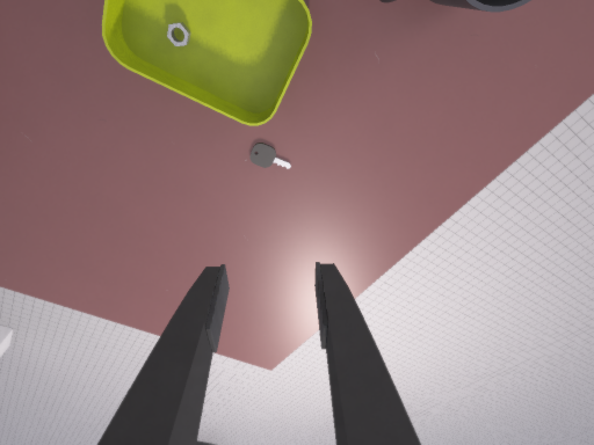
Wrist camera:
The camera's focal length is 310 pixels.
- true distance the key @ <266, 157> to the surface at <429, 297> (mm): 1534
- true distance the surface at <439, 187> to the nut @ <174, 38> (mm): 311
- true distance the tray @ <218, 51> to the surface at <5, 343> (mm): 2241
